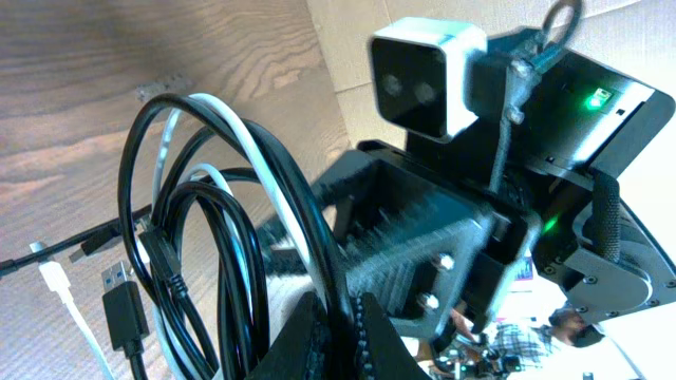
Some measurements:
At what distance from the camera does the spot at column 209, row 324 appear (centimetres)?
37.0cm
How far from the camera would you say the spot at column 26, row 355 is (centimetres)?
22.6cm
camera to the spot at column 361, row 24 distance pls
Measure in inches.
29.5in
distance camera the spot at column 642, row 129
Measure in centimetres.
18.0cm
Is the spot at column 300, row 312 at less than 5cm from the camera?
no
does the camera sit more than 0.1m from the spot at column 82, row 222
yes
